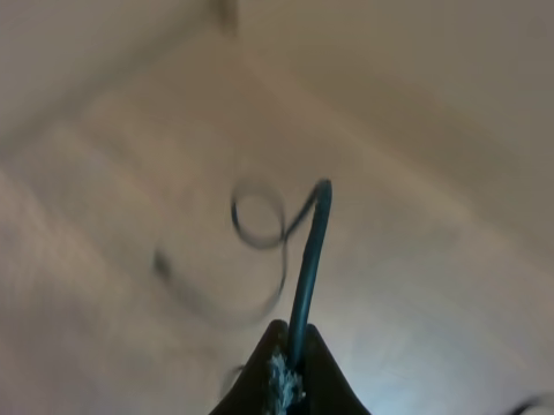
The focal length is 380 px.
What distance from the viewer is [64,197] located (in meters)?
0.453

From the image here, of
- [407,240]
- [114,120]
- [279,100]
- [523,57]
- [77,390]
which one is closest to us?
[523,57]

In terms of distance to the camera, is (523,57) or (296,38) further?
(296,38)

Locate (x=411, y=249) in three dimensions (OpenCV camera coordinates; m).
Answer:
(0.167, 0.052, 0.457)

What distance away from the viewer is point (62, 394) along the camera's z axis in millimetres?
369

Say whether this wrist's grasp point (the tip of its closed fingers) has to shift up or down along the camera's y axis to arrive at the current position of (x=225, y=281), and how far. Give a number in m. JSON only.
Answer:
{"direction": "down", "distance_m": 0.050}

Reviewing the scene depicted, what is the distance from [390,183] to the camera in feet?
1.621

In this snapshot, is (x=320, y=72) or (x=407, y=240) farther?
(x=320, y=72)

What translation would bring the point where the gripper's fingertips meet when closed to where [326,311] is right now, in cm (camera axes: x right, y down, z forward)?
(5.1, 8.3, 32.3)

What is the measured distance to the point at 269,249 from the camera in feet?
1.459

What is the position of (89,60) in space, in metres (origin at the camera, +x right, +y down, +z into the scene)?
(-0.261, -0.206, 0.536)

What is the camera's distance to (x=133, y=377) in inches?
14.92

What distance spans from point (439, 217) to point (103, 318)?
0.414m

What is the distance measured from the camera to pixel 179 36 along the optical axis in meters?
0.574

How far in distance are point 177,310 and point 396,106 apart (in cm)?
37.4

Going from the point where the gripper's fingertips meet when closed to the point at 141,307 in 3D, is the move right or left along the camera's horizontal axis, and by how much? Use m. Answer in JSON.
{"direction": "left", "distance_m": 0.149}

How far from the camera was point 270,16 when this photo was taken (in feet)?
1.737

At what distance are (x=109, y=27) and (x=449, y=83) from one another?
0.461 m

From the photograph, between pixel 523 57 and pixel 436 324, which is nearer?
pixel 523 57

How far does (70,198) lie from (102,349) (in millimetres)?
180

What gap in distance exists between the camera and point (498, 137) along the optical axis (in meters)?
0.424

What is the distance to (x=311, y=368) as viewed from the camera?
68mm

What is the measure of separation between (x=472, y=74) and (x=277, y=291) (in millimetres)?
320

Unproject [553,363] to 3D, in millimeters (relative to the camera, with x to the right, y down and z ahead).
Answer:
(319, 181, 411)

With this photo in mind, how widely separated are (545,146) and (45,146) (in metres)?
0.587

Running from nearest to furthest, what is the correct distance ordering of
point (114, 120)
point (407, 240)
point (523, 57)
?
1. point (523, 57)
2. point (407, 240)
3. point (114, 120)

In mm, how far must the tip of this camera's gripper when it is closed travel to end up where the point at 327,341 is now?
334
